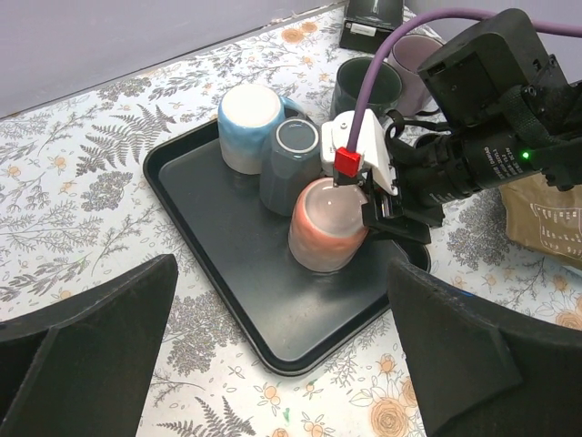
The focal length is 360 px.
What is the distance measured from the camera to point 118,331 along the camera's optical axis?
9.9 centimetres

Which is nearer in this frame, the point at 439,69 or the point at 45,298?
the point at 439,69

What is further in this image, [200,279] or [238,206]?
[238,206]

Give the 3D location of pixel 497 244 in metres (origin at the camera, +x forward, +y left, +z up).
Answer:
(0.474, -0.287, -0.030)

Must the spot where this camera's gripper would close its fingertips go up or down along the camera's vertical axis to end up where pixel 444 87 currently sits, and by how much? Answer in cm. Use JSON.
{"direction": "up", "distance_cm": 11.6}

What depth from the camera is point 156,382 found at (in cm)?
37.2

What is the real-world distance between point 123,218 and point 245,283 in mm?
180

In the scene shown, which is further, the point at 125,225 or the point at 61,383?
the point at 125,225

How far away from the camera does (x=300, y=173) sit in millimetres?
393

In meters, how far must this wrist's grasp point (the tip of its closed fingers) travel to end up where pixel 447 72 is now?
0.199

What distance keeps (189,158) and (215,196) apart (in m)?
0.072

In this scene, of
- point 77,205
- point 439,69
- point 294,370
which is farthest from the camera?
point 77,205

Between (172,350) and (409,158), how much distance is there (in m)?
0.315

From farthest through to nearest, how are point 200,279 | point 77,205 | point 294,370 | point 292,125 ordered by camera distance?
1. point 77,205
2. point 200,279
3. point 292,125
4. point 294,370

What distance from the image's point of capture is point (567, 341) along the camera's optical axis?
63 mm

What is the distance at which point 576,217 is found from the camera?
426 mm

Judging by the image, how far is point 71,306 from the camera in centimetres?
9.0

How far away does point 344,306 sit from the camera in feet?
1.382

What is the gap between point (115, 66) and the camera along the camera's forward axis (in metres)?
0.566

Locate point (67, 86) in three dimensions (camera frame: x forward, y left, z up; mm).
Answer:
(547, 335, 209)

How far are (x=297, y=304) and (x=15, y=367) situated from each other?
1.213 feet

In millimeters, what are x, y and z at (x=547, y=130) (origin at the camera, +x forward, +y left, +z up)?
(231, -173, 60)

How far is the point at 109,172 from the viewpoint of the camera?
48.2 centimetres

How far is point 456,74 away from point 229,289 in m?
0.310

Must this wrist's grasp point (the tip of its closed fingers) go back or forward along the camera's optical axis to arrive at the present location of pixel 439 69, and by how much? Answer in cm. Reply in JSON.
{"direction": "forward", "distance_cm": 10.4}

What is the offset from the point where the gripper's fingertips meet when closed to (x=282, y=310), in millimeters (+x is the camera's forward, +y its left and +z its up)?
(265, 0, -85)

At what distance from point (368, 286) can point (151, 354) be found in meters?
0.346
